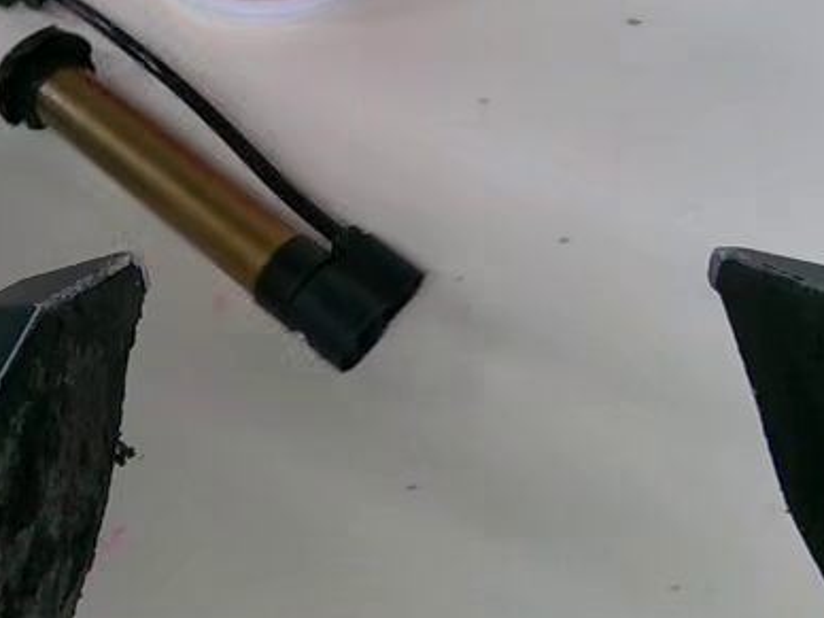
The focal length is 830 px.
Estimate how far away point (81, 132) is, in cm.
32.3
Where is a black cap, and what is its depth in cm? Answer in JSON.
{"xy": [47, 52], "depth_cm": 33.4}
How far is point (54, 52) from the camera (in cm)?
33.5
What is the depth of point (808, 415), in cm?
8.3
